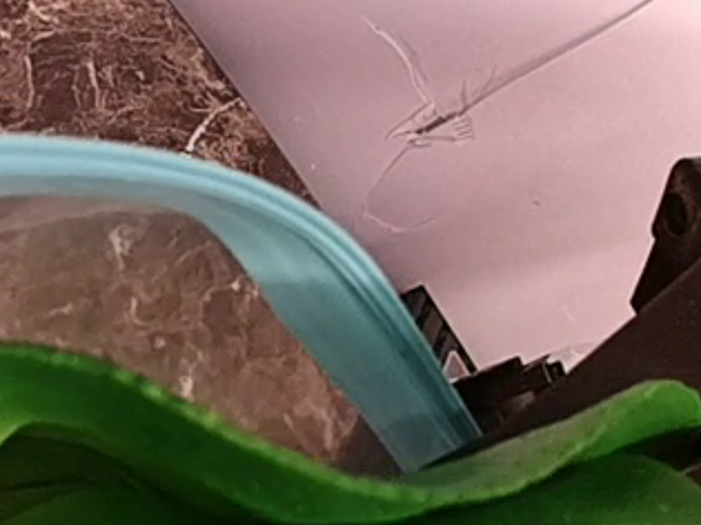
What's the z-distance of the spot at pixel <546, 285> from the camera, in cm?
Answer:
70.1
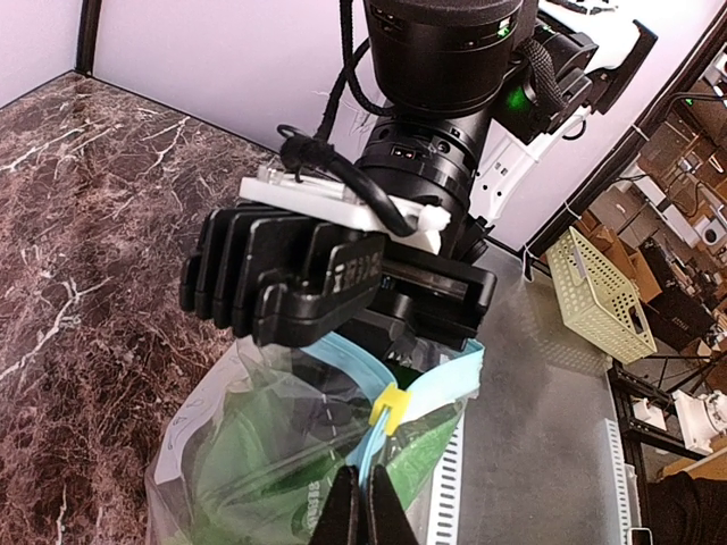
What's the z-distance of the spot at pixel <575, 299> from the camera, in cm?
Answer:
62.8
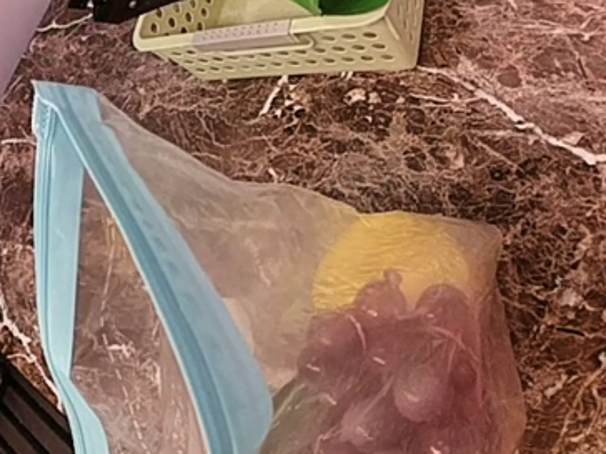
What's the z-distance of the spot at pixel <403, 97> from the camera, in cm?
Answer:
38.4
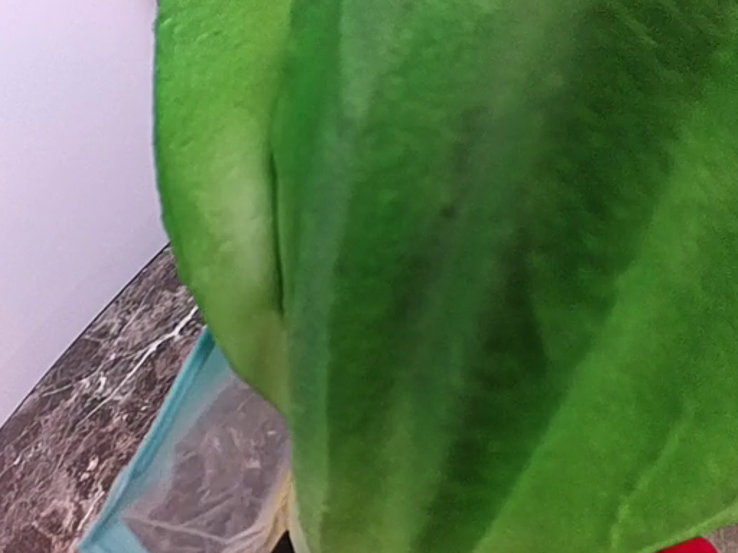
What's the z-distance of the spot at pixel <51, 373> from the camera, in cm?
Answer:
49.3
